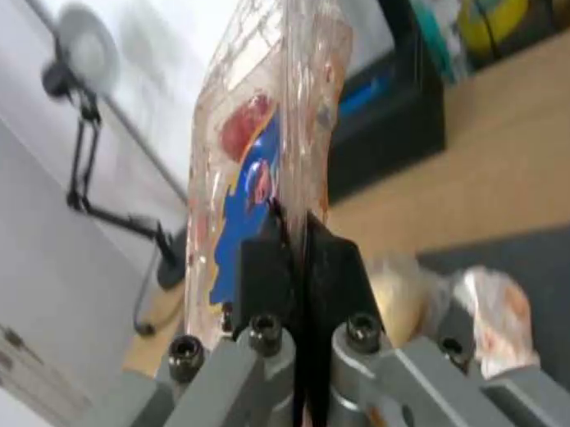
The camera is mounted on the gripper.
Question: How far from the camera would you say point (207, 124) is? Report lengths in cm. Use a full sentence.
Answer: Looking through the camera, point (207, 124) is about 17.6 centimetres away.

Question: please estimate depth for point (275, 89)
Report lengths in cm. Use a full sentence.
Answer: In camera coordinates, point (275, 89) has a depth of 15.4 centimetres.

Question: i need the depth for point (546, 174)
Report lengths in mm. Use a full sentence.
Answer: Point (546, 174) appears at a camera distance of 491 millimetres.

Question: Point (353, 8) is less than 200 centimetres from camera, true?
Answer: yep

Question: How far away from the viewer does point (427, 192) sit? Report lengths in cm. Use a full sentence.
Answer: Looking through the camera, point (427, 192) is about 59.5 centimetres away.

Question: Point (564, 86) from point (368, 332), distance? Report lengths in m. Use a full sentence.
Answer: A straight line from point (564, 86) to point (368, 332) would be 0.587 metres long.

